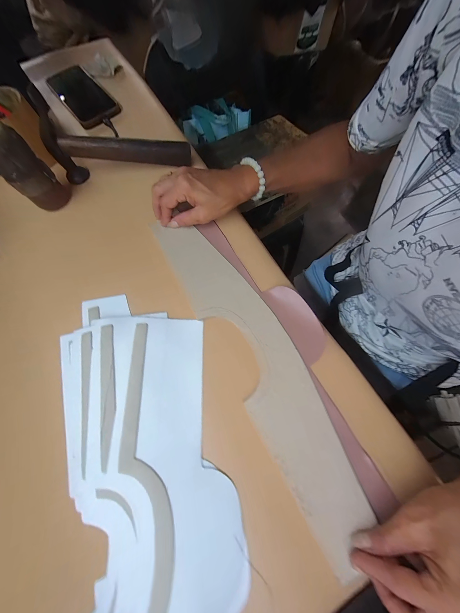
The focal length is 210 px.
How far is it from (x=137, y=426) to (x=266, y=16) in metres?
1.597

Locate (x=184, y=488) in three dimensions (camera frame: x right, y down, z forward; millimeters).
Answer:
(-43, 176, 203)

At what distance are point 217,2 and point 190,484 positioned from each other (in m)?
1.371

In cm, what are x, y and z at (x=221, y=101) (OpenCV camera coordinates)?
(-2.6, -59.7, 61.4)

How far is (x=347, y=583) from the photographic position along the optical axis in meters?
0.185

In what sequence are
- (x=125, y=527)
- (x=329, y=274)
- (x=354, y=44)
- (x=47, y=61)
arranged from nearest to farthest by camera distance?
(x=125, y=527)
(x=329, y=274)
(x=47, y=61)
(x=354, y=44)

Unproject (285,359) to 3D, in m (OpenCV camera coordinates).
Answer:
(0.065, 0.062, 0.245)

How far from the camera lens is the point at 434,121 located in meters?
0.147

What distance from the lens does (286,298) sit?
0.261 meters

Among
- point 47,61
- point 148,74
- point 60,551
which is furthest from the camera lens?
point 148,74

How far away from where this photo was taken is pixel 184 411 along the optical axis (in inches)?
9.07

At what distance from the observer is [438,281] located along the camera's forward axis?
168 mm

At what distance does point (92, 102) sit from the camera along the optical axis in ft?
1.573

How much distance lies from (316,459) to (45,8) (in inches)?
61.72

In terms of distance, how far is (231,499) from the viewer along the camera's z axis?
205 mm

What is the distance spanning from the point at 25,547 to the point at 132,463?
0.621m

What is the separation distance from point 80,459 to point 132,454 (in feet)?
0.174

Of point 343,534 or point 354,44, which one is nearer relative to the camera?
point 343,534

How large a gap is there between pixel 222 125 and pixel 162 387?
2.341 ft

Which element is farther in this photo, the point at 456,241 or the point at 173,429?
the point at 173,429

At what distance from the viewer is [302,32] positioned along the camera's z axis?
43.43 inches

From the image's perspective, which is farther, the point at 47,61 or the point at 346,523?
the point at 47,61

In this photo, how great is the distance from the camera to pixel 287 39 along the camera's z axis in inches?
42.41
